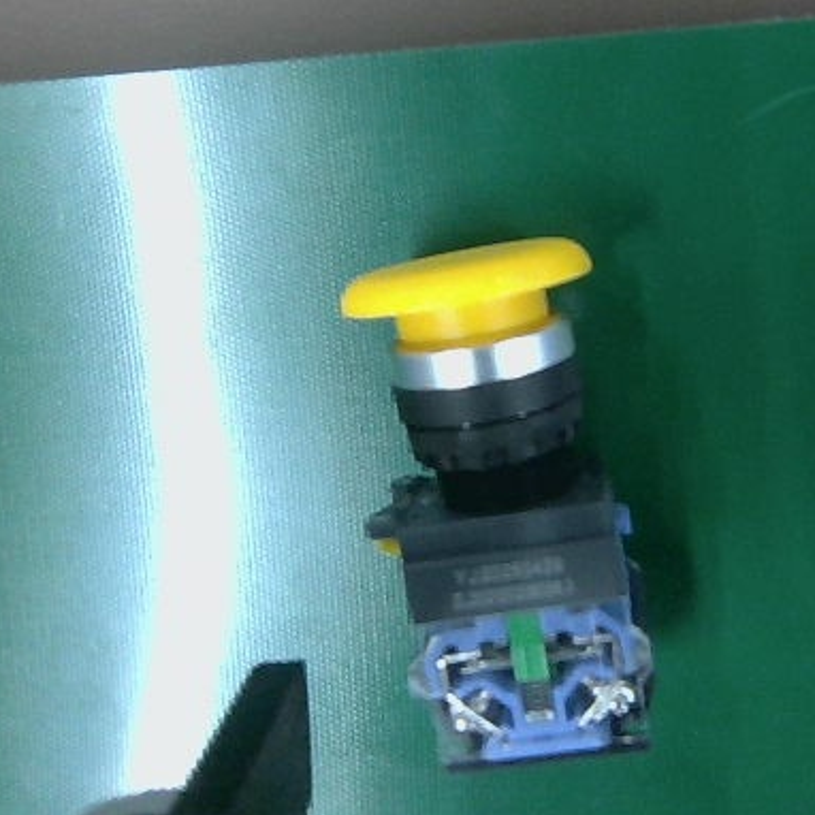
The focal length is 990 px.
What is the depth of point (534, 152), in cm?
16.9
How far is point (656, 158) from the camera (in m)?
0.17
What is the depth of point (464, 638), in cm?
15.4
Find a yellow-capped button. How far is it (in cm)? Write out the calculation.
Position in the image: (476, 295)
Opposite edges: (367, 317), (585, 274)
Apparent size = √((585 − 367)² + (317 − 274)²) = 222 px
Actual size ≈ 3.5 cm
Depth = focal length × actual size ÷ apparent size = 990 × 3.5 ÷ 222 = 15.6 cm
